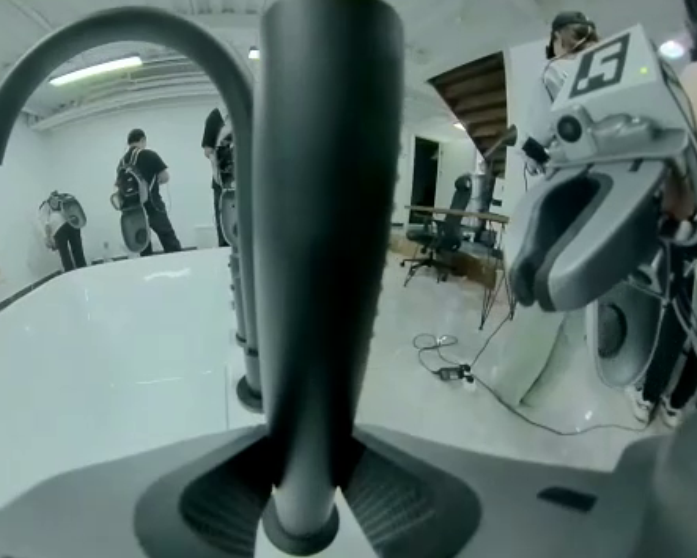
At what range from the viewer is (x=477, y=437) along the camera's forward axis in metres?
0.74

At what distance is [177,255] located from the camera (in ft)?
2.35

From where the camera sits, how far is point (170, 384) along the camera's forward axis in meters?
0.68

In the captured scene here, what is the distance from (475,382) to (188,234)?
4022mm

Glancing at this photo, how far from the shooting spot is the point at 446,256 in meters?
2.82

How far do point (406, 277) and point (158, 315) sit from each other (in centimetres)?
224.0

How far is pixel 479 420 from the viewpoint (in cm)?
82.3

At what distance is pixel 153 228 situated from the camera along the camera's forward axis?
1842 mm

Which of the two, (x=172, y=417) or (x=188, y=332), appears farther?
(x=188, y=332)

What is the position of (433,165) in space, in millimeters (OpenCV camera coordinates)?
(1847, -2425, 4889)

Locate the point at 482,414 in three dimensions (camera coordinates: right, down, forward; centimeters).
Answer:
(58.1, 54.4, 85.5)

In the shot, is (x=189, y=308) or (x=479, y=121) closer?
(x=189, y=308)

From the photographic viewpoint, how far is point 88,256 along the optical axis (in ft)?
8.15

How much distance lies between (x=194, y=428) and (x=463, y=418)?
1.01 meters

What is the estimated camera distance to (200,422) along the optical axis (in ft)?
1.97

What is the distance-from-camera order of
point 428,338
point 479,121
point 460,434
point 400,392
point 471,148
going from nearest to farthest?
point 460,434, point 400,392, point 428,338, point 479,121, point 471,148

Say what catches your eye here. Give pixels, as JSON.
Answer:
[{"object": "slim dark grey cylindrical wand", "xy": [326, 223]}]

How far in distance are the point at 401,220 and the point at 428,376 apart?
14.073ft
